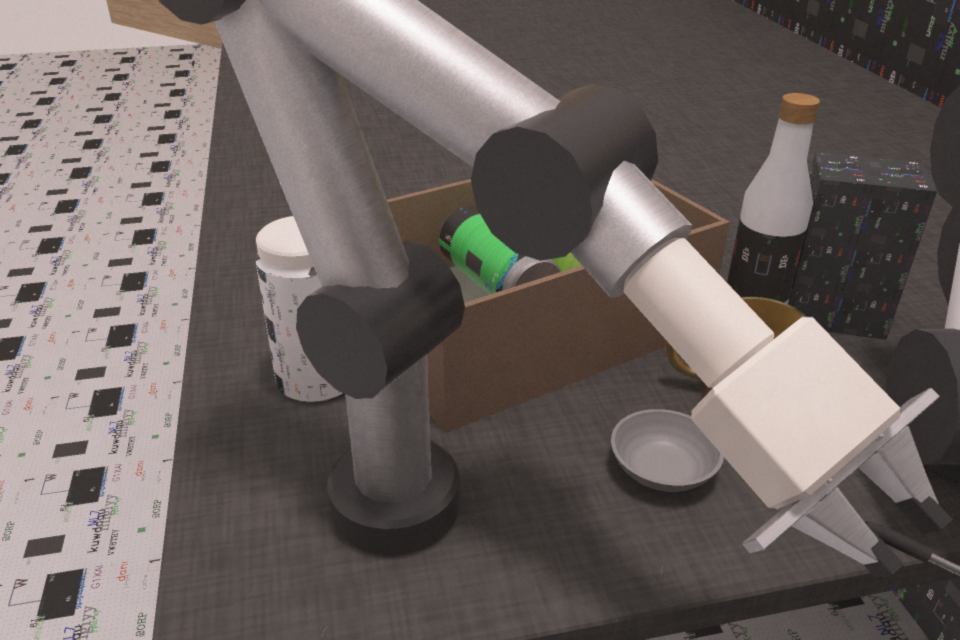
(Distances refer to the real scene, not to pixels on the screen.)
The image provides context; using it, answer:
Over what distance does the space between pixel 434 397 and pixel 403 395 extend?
0.162 m

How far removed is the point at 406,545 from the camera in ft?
1.918

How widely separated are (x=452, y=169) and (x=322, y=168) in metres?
0.689

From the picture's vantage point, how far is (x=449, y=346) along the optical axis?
25.71 inches

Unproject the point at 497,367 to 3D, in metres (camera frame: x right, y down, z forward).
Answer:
(0.015, 0.040, 0.694)

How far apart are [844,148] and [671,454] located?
2.465ft

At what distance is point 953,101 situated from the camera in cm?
62.1

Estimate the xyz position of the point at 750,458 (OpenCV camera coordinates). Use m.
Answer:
(0.130, 0.066, 0.400)

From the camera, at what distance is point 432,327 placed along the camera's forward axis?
51.8cm

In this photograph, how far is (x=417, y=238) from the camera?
0.830 m

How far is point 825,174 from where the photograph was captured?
2.470 ft

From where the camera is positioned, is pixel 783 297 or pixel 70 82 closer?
pixel 783 297

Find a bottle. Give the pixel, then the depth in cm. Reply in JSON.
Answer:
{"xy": [776, 208], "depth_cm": 73.8}

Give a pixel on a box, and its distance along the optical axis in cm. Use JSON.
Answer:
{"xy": [860, 241], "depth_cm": 76.8}

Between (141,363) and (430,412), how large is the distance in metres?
1.737

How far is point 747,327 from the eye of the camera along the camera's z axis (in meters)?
0.406

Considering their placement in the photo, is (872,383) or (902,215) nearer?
(872,383)

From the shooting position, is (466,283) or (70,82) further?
(70,82)

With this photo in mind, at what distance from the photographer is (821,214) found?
76.3 centimetres
